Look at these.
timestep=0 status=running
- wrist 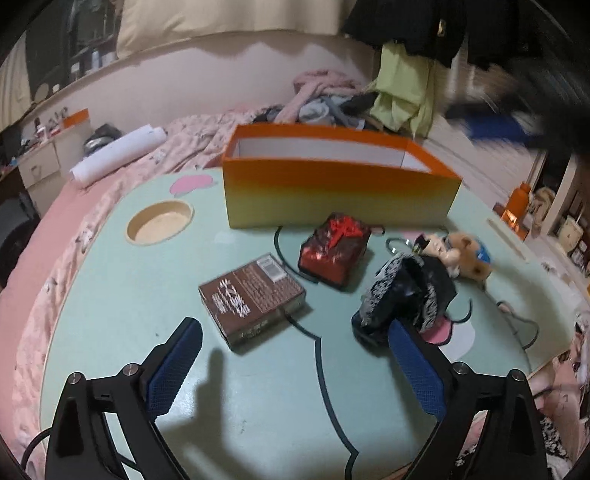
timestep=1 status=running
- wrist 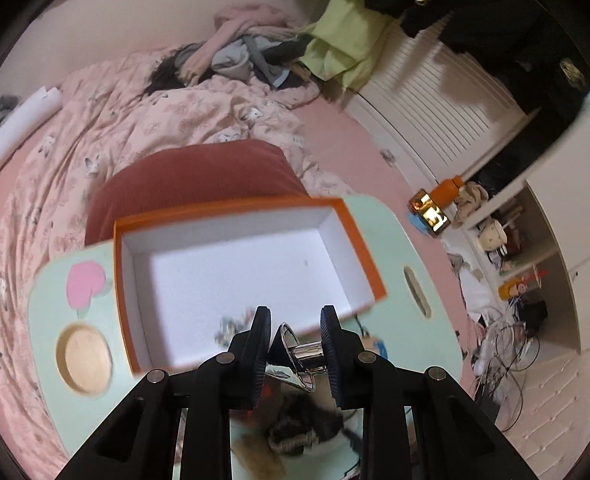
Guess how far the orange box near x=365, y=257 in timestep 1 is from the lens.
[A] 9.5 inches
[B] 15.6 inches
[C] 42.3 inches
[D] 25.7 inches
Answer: [A] 9.5 inches
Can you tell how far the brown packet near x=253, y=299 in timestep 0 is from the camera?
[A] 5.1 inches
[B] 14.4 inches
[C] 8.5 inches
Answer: [A] 5.1 inches
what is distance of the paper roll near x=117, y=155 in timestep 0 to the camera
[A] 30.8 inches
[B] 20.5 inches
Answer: [A] 30.8 inches
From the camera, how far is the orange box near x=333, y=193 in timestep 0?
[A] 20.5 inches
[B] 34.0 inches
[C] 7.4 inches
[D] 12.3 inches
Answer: [C] 7.4 inches
